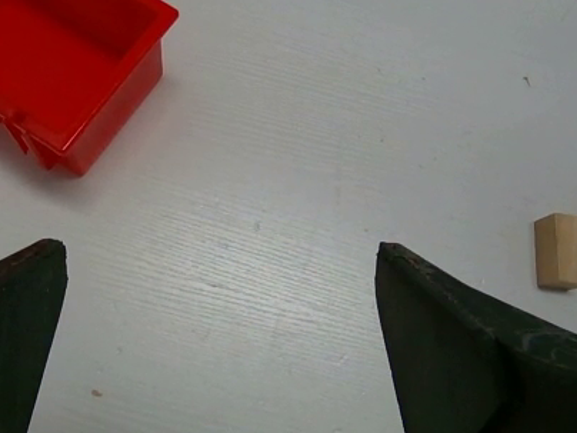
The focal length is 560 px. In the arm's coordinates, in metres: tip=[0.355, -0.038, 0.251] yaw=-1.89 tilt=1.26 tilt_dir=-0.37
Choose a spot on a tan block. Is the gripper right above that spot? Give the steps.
Tan block: at (560, 235)
Spot straight below the gripper: (182, 345)
Error right in the picture ≈ 0.261 m
Error up in the picture ≈ 0.075 m
Picture right, in the arm's axes = (cos(yaw), sin(yaw)) = (cos(-1.89), sin(-1.89)) = (-0.314, -0.949)
Picture up, in the arm's axes = (-sin(yaw), cos(yaw)) = (0.949, -0.314)
Move = error right · picture right + error up · picture up = 0.261 · (-0.314, -0.949) + 0.075 · (0.949, -0.314) = (-0.011, -0.271) m
New position = tip + move = (0.355, -0.038) + (-0.011, -0.271) = (0.344, -0.309) m
Length of the move = √((-0.011)² + (-0.271)²) = 0.271 m
Lined up (within 0.02 m)? 0.271 ≥ 0.02, so no
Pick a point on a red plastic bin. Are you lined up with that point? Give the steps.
Red plastic bin: at (27, 32)
Spot straight below the gripper: (182, 345)
Error right in the picture ≈ -0.128 m
Error up in the picture ≈ 0.228 m
Picture right, in the arm's axes = (cos(yaw), sin(yaw)) = (cos(-1.89), sin(-1.89)) = (-0.314, -0.949)
Picture up, in the arm's axes = (-sin(yaw), cos(yaw)) = (0.949, -0.314)
Move = error right · picture right + error up · picture up = -0.128 · (-0.314, -0.949) + 0.228 · (0.949, -0.314) = (0.257, 0.050) m
New position = tip + move = (0.355, -0.038) + (0.257, 0.050) = (0.612, 0.012) m
Length of the move = √(0.257² + 0.050²) = 0.262 m
Lined up (within 0.02 m)? 0.262 ≥ 0.02, so no
